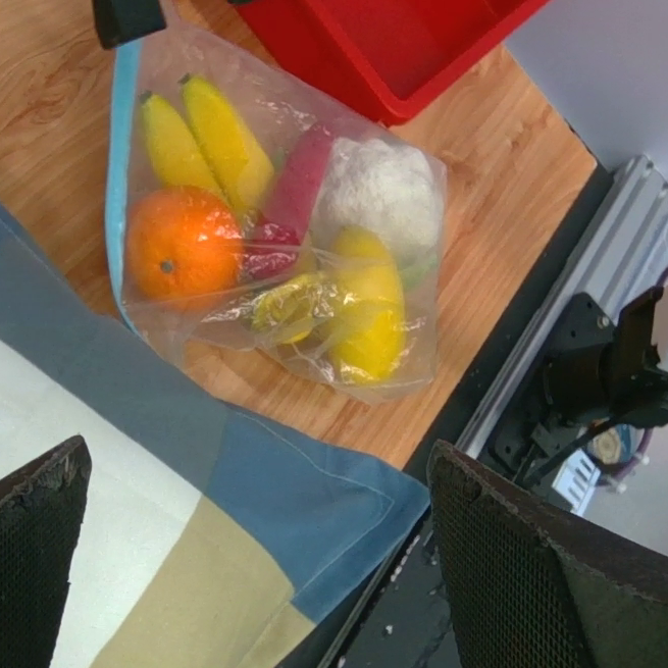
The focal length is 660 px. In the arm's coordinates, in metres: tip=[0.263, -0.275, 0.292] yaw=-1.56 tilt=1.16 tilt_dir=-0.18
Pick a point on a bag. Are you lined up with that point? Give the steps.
Bag: pixel (273, 214)
Going straight down, the gripper lands at: (122, 493)
Error right in the image ≈ 0.093 m
Error up in the image ≈ 0.174 m
Image right, in the arm's axes = (cos(yaw), sin(yaw)) = (cos(-1.56), sin(-1.56)) = (0.011, -1.000)
Image up, in the arm's axes = (-sin(yaw), cos(yaw)) = (1.000, 0.011)
Move = error right × image right + error up × image up = 0.093 × (0.011, -1.000) + 0.174 × (1.000, 0.011) = (0.175, -0.091) m
Target = tip + move = (0.263, -0.275) + (0.175, -0.091) = (0.438, -0.366) m
Distance to move = √(0.175² + (-0.091)²) = 0.197 m
Lined up (within 0.02 m)? 0.197 ≥ 0.02, so no
